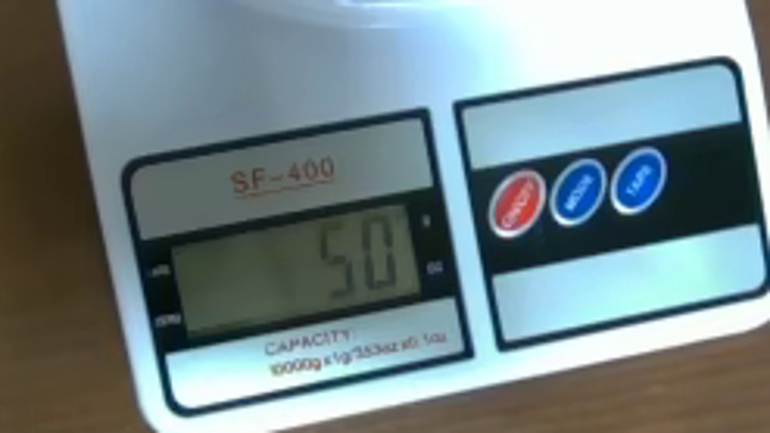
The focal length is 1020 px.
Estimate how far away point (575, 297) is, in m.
0.23
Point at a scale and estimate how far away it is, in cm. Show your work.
Position in the image: (416, 82)
Opposite edges: (86, 132), (743, 2)
Size in pixels = sqrt((743 - 86)^2 + (132 - 2)^2) = 670 px
Real size: about 15.0 cm
Distance = focal length * real size / size in pixels = 1020 * 15.0 / 670 = 22.8 cm
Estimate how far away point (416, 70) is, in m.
0.22
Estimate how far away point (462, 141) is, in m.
0.22
